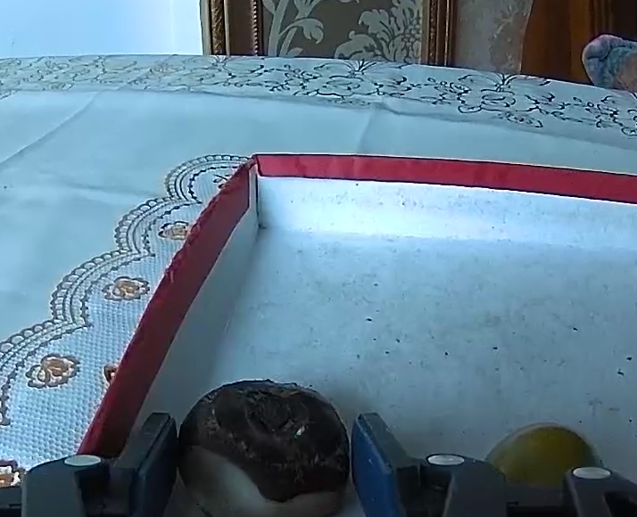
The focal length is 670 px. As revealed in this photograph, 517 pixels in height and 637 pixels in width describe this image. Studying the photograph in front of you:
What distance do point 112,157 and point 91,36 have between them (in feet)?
1.626

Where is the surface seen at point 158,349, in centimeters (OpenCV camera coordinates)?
(-4.5, 2.6, 18.5)

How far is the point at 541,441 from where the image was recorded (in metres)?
0.146

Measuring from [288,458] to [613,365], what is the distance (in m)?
0.134

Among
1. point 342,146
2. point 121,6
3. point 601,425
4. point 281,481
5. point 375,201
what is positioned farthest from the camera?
point 121,6

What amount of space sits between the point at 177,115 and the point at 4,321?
238 mm

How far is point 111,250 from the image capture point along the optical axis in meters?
0.280

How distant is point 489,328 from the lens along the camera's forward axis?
23.5 cm

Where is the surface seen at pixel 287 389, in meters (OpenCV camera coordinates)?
(-0.007, 0.031, 0.156)

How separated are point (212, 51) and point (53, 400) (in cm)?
68.0

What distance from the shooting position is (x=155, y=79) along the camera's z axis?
51.8 cm

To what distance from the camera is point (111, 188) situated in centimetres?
33.4

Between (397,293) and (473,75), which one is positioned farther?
(473,75)

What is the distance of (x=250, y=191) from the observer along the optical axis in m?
0.274

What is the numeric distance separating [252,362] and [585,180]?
0.546 ft

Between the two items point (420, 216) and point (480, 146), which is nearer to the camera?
point (420, 216)

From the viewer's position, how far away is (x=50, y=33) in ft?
2.488

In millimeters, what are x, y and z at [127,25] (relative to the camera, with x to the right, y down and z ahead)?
(-239, -299, 790)

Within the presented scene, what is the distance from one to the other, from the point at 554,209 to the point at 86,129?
0.968ft

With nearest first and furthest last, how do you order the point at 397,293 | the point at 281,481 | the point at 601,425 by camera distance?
the point at 281,481, the point at 601,425, the point at 397,293

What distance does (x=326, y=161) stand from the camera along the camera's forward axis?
10.96 inches

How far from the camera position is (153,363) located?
7.10 inches

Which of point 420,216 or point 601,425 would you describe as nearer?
point 601,425
